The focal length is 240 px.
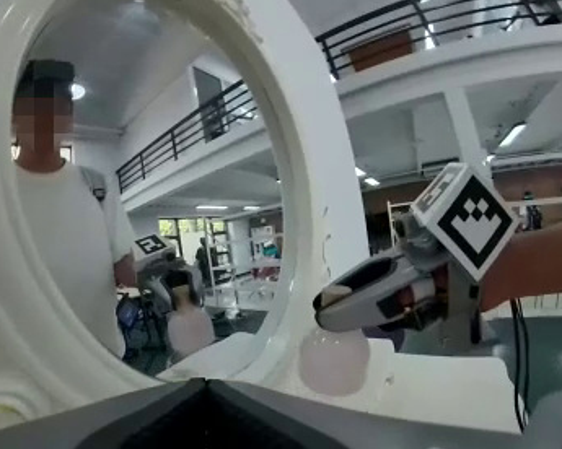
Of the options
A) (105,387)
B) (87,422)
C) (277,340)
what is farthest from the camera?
(277,340)

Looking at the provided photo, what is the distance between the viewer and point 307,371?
0.225 meters

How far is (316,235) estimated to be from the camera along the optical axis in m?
0.498

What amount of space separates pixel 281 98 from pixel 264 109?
3.9cm

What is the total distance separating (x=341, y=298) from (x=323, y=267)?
0.285 meters

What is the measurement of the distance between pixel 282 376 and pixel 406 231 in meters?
0.237

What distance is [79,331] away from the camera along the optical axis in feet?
0.372

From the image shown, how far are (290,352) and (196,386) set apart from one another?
28.7 cm

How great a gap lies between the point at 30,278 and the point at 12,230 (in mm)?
33

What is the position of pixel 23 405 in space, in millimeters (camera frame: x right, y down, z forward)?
(-148, 108, 68)

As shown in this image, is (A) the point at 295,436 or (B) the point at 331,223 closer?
(A) the point at 295,436

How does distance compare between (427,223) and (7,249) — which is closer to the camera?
(7,249)

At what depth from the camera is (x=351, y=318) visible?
0.707ft

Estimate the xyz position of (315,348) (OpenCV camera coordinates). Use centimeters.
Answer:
(3.8, 11.8, 22.7)

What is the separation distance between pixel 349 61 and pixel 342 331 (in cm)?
388.0

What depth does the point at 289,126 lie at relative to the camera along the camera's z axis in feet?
1.609

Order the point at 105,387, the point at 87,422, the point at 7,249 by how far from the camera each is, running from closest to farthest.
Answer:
the point at 87,422
the point at 7,249
the point at 105,387

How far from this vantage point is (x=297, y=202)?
497 mm

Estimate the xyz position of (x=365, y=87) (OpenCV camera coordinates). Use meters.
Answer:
(1.011, -1.550, 2.782)

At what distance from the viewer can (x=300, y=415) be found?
0.065 m

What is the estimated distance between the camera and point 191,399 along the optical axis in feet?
0.248

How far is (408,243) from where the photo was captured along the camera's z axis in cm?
24.5

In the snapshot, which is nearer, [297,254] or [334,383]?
[334,383]
